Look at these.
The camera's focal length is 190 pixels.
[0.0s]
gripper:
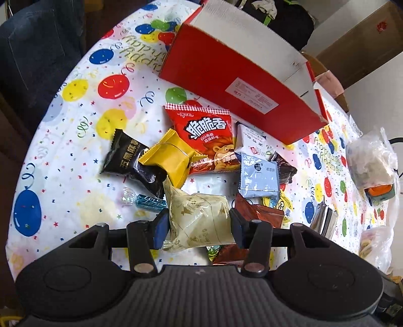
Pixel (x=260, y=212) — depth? Around 21.7 cm.
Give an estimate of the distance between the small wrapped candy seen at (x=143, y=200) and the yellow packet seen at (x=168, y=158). Around 5.8 cm.
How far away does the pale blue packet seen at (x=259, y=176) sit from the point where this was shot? Around 25.8 cm.
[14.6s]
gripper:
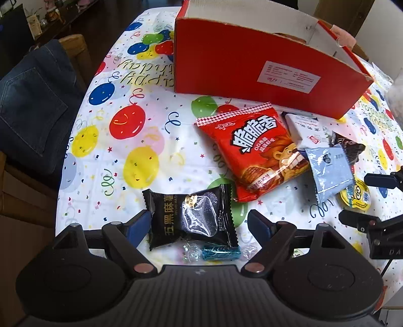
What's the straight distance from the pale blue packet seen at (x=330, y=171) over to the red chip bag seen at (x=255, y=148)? Around 9.6 cm.
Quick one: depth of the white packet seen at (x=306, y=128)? Around 21.4 cm.
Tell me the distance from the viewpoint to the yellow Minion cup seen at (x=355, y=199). Around 18.5 cm.
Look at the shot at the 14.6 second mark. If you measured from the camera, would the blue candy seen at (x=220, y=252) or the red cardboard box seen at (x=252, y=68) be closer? The blue candy.
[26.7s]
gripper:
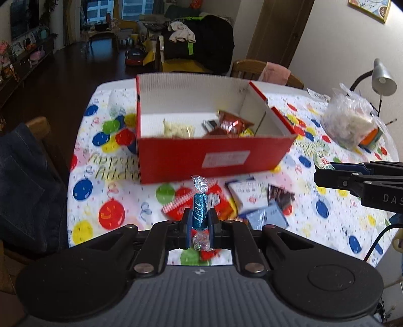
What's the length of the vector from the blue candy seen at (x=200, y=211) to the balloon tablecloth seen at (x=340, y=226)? Around 38.5 cm.
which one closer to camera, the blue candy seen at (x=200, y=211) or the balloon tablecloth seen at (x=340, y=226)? The blue candy.
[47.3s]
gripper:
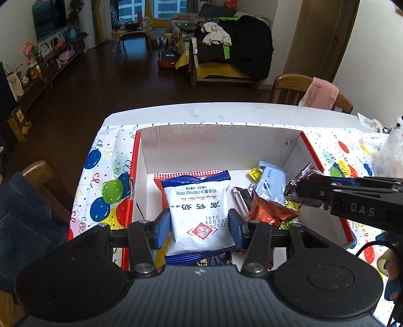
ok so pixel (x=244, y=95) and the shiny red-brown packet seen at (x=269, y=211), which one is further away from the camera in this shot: Pixel (x=244, y=95).
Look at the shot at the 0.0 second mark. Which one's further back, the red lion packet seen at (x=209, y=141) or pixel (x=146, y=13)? Pixel (x=146, y=13).
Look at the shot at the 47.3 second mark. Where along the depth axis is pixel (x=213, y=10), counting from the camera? Around 253.9 cm.
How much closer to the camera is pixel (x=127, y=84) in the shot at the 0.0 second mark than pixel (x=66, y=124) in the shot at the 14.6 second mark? 11.1 cm.
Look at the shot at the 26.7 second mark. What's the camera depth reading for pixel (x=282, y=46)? Around 210.1 cm.
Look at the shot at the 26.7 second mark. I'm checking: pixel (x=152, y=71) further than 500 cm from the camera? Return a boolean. False
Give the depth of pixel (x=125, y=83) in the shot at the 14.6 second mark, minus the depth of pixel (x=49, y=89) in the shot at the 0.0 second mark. -7.8 cm.
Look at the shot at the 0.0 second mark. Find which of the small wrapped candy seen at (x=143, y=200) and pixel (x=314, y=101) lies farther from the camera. Pixel (x=314, y=101).
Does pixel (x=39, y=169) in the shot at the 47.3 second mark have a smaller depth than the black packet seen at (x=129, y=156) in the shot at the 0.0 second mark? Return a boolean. False
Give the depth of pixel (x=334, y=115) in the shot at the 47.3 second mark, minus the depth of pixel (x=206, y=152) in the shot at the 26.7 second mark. 27.5 cm.
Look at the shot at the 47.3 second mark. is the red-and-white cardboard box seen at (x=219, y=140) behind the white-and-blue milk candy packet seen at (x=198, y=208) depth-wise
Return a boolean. True
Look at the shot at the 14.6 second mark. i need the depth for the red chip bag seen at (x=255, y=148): Around 18.0 cm.
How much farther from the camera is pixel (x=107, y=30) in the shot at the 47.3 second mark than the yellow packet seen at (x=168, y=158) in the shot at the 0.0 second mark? 293.8 cm.
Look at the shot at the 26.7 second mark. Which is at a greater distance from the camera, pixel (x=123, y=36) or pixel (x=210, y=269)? Pixel (x=123, y=36).
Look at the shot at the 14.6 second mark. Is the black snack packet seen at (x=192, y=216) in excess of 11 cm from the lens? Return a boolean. True
